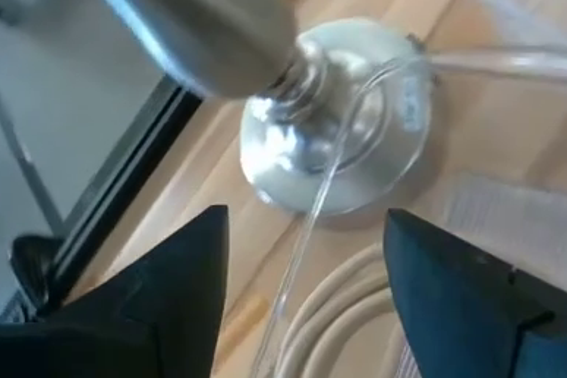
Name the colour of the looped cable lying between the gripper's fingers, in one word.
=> Beige
Give the along-axis distance from the fingertip plane to the coil at (339, 309). [inches] Leave out the unit.
=> 5.4
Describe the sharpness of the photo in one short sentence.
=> The photo is somewhat blurry, with soft edges and little fine detail.
What lateral offset separates the coil at (339, 309) from the gripper's fingertips? [inches]
=> 1.4 to the right
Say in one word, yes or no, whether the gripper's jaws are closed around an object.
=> No
